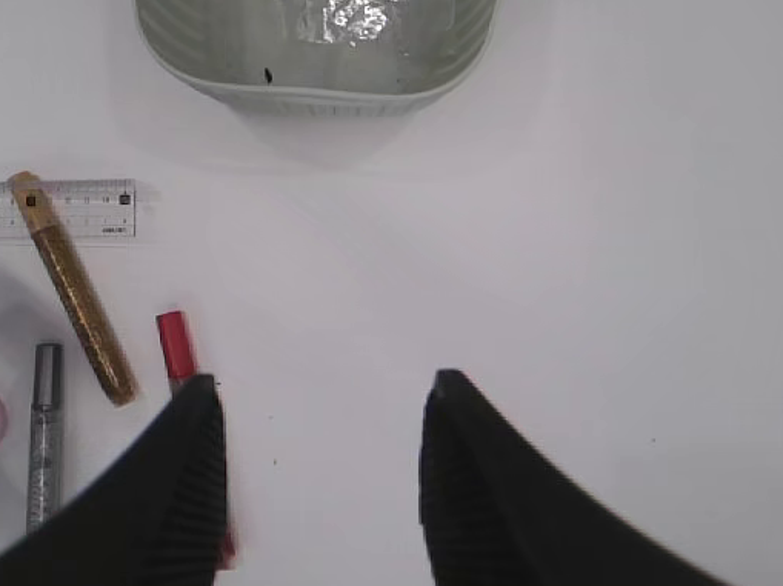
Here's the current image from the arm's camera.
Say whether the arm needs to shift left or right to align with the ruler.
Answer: Should be left.
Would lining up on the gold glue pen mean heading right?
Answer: Nope.
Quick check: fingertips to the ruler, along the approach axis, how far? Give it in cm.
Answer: The ruler: 27.0 cm.
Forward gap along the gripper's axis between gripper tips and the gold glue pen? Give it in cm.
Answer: Approximately 25.3 cm.
